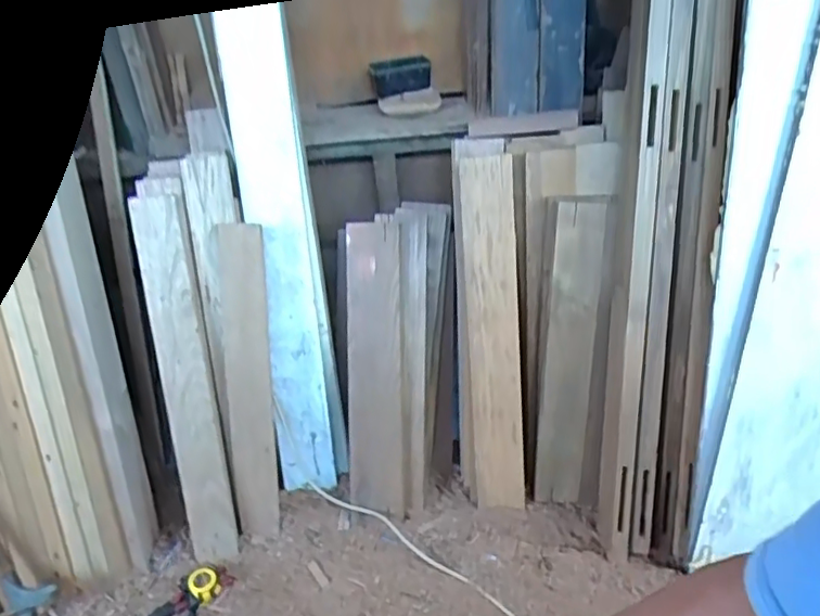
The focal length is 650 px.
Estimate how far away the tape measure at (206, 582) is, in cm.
136.5
